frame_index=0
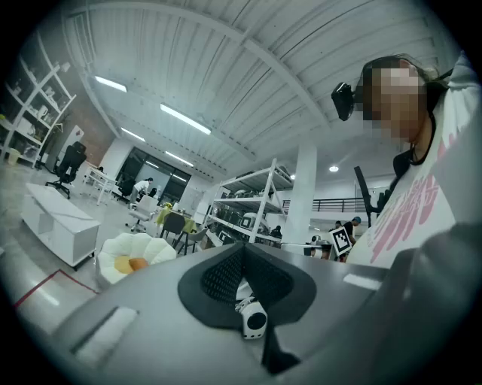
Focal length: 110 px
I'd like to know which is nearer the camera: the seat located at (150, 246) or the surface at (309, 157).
The seat located at (150, 246)
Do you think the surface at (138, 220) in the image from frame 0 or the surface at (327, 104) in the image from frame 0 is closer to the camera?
The surface at (327, 104) in the image from frame 0
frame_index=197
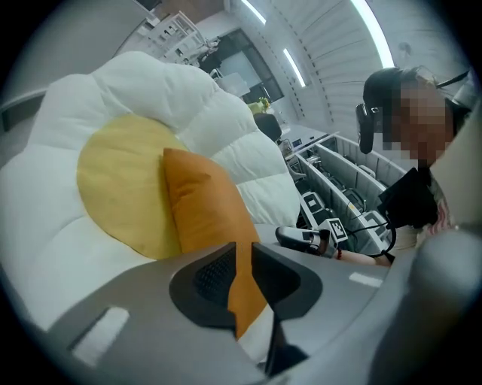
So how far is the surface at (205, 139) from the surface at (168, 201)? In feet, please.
0.9 feet
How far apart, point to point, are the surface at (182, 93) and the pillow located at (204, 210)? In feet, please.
1.2 feet
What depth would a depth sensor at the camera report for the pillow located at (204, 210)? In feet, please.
0.6 feet
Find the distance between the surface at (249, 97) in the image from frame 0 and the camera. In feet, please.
5.0 feet
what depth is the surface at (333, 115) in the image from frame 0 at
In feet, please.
4.1 feet
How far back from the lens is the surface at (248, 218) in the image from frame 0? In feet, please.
5.0 feet
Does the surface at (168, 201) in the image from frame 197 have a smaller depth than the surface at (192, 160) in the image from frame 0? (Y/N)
Y
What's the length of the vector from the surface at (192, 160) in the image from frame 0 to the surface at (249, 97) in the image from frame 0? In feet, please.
11.3 feet
